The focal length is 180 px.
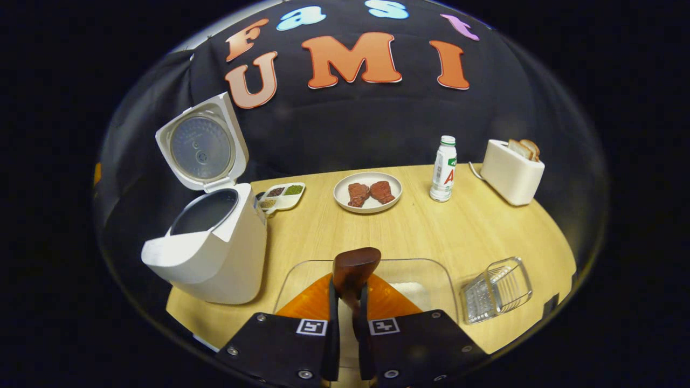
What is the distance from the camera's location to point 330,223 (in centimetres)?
43.9

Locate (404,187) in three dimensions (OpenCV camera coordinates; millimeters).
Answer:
(186, -37, 541)

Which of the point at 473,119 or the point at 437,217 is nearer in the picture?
the point at 437,217

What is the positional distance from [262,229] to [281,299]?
0.174 m

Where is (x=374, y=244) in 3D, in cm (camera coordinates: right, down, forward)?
(6.0, 11.6, 35.5)

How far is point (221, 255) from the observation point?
0.578 ft

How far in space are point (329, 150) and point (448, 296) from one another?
28.72 inches

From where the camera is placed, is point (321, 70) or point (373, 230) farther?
point (321, 70)

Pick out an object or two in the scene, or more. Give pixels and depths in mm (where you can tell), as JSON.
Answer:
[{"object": "clear tray", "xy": [432, 275]}, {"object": "wooden table", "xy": [409, 231], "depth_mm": 369}, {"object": "cooker", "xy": [213, 253], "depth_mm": 161}, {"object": "chopstick holder", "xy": [497, 291]}, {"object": "white bottle", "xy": [443, 168], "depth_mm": 389}, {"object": "wooden spoon", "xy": [354, 268], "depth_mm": 94}]

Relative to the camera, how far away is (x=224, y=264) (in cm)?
18.0

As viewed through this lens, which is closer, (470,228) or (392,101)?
(470,228)

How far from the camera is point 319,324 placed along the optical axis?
0.063m

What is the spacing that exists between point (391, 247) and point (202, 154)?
495mm

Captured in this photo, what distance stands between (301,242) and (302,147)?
0.530 meters

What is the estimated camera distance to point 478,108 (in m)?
0.490

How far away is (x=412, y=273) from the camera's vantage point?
0.894 ft

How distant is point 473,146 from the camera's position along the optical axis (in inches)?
24.44

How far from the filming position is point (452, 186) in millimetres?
415
